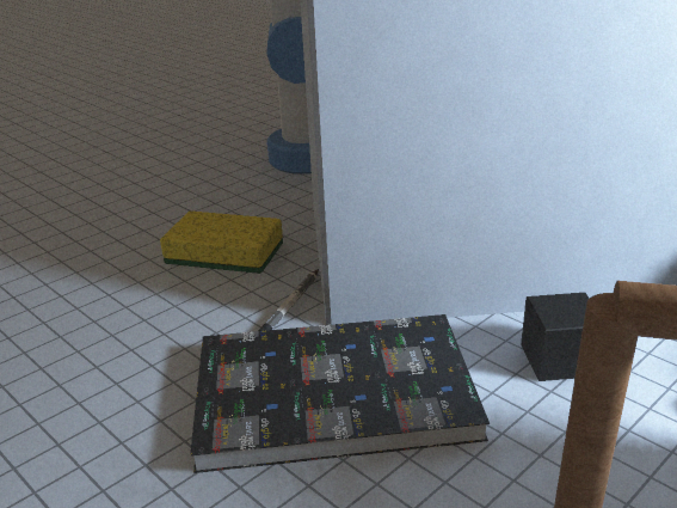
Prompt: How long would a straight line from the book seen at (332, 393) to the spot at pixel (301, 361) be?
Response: The 3D distance between the book seen at (332, 393) and the spot at pixel (301, 361) comes to 0.048 meters.

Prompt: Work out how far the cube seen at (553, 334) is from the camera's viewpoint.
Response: Relative to the camera, the cube seen at (553, 334) sits at a depth of 0.541 meters.

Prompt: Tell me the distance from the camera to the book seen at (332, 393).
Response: The range from the camera to the book seen at (332, 393) is 0.535 meters.

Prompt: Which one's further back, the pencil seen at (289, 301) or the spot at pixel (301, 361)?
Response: Comparing the pencil seen at (289, 301) with the spot at pixel (301, 361), the object at greater depth is the pencil seen at (289, 301).

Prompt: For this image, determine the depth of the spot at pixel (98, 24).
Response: Looking through the camera, the spot at pixel (98, 24) is about 1.835 meters away.

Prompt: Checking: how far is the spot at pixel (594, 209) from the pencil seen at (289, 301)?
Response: The straight-line distance between the spot at pixel (594, 209) and the pencil seen at (289, 301) is 0.277 meters.

